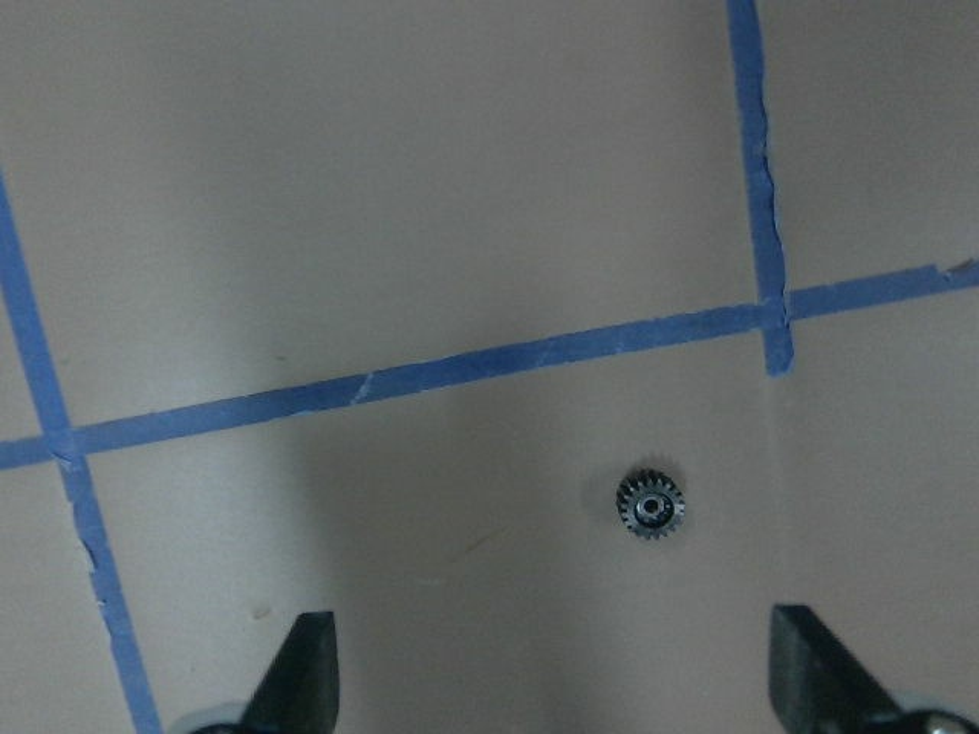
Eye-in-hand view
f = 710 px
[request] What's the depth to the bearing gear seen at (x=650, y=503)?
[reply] The camera is 24.2 centimeters from the bearing gear seen at (x=650, y=503).
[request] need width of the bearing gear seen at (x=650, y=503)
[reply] 2.2 centimeters wide.
